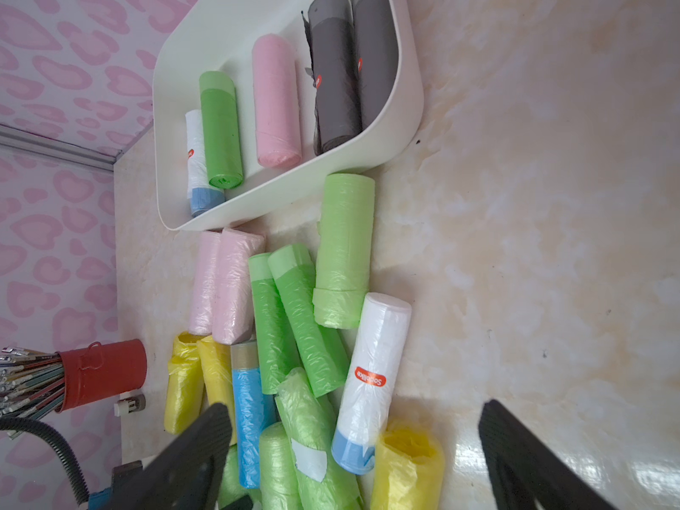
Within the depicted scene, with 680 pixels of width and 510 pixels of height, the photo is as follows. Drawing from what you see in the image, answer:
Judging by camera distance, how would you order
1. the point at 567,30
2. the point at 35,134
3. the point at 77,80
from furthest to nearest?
the point at 35,134, the point at 77,80, the point at 567,30

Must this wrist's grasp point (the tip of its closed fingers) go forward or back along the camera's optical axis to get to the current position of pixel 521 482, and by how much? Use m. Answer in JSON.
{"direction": "back", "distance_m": 0.023}

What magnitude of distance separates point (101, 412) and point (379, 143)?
83.7 cm

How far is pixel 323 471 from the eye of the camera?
26.8 centimetres

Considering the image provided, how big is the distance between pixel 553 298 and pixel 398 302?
118 millimetres

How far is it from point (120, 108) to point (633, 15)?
77.0 cm

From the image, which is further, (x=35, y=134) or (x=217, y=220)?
(x=35, y=134)

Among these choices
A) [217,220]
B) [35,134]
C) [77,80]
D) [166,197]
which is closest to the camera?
[217,220]

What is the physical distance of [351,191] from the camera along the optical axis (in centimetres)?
26.4

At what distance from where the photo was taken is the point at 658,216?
0.584ft

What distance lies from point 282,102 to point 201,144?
15.7 centimetres

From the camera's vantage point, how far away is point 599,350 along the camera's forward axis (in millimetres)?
191

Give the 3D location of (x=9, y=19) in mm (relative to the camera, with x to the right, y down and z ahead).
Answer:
(-460, -306, 416)

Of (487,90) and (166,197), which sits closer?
(487,90)

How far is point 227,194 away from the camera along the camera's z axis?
1.412 ft

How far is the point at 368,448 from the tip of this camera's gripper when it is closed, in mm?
187

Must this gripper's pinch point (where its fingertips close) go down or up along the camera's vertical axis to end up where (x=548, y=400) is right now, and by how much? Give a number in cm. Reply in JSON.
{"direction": "down", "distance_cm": 5.0}

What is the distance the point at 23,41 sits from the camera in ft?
1.467

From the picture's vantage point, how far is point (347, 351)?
306 mm

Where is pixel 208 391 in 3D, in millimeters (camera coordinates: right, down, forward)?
(-167, 163, 371)

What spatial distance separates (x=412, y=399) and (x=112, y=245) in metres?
0.817

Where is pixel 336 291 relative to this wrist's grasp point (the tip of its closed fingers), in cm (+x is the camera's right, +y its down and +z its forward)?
(-0.6, -2.0, 16.7)

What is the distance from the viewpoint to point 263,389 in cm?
31.9

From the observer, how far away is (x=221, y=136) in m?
0.384

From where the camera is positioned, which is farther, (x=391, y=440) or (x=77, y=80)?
(x=77, y=80)

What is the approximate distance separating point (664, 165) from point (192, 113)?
506 millimetres

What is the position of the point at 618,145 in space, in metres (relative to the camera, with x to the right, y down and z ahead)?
(0.193, -0.071, 0.191)
